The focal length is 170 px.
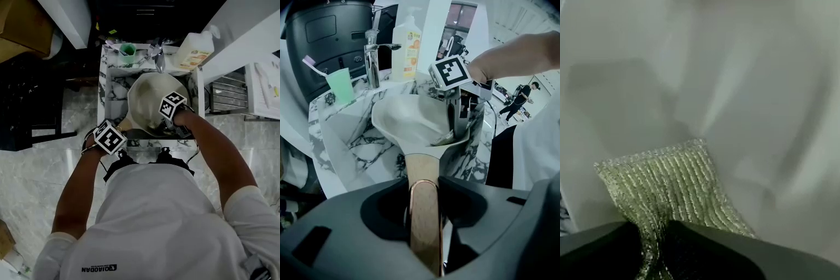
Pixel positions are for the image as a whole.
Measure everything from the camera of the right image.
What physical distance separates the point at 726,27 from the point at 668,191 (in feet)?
0.487

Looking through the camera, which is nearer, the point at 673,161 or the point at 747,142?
the point at 673,161

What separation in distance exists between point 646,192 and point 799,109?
0.126 meters

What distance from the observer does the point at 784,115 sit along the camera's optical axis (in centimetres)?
13.0

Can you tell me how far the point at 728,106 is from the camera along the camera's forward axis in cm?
14.5

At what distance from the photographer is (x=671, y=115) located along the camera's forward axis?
151 mm

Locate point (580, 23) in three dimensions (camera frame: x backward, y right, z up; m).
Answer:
(-0.097, -0.092, 0.096)

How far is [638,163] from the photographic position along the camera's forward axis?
105 millimetres

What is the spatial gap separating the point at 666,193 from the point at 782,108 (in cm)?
10.8

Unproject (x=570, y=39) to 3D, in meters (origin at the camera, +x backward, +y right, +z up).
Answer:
(-0.097, -0.100, 0.083)

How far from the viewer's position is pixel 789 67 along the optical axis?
126 mm

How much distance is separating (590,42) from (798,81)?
0.170 metres

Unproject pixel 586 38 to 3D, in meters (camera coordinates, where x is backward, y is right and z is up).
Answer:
(-0.105, -0.089, 0.086)

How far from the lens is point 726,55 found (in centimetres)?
14.5

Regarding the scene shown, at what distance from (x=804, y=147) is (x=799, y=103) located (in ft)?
0.109

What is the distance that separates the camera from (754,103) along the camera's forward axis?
0.457 feet

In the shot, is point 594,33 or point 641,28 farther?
point 641,28

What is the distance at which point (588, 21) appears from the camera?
101 millimetres

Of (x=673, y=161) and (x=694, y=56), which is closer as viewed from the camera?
(x=673, y=161)

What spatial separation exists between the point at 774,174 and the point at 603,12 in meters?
0.192

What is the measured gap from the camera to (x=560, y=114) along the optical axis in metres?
0.102
